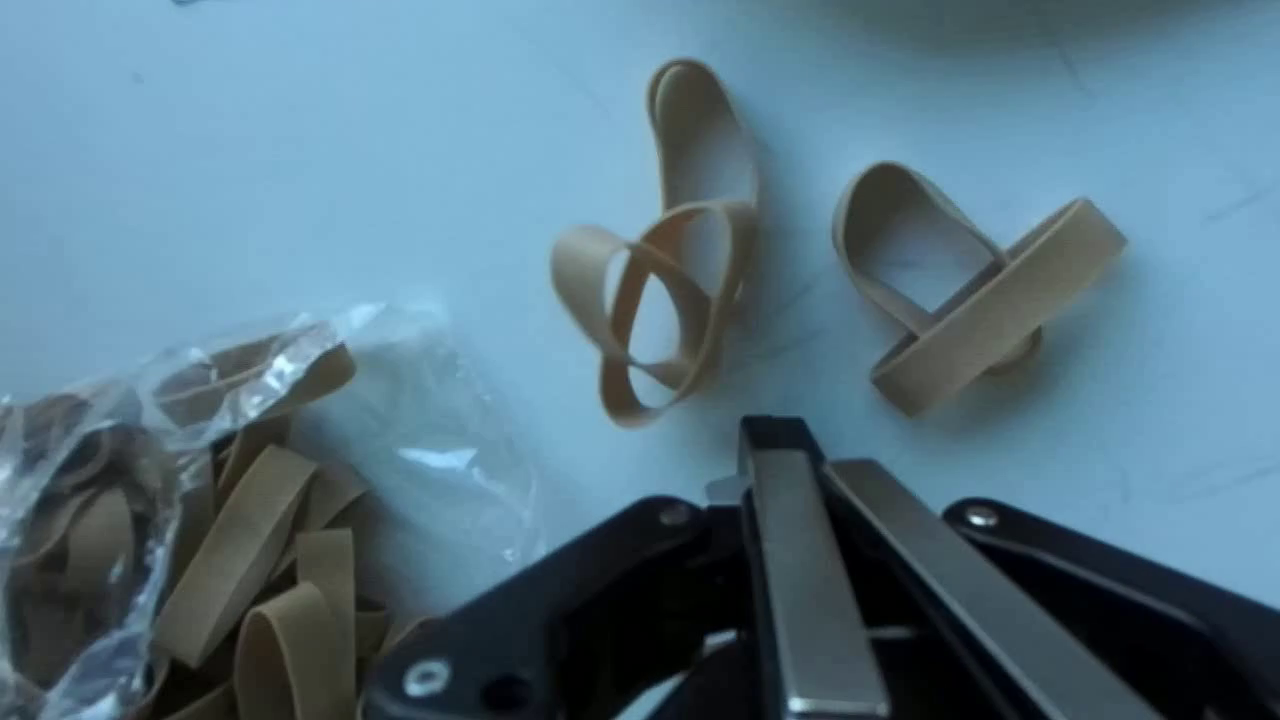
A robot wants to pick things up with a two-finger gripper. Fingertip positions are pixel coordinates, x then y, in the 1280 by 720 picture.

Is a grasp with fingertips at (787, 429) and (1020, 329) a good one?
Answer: No

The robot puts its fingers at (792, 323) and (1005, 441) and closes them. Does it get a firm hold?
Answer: Yes

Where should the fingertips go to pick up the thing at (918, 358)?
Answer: [[816, 419], [1186, 176]]

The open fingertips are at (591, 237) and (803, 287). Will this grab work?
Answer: Yes

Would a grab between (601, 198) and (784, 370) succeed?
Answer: Yes

